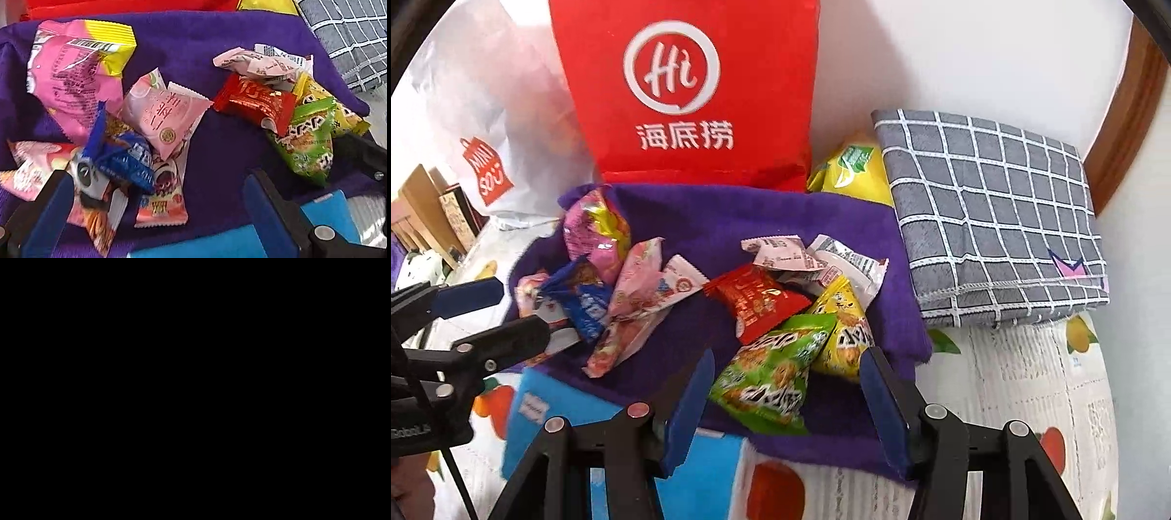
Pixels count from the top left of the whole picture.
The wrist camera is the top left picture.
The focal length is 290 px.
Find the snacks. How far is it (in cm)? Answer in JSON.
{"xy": [160, 121], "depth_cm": 20.7}
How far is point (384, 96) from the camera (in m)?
0.324
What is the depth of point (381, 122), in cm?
29.3
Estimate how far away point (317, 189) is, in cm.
19.9
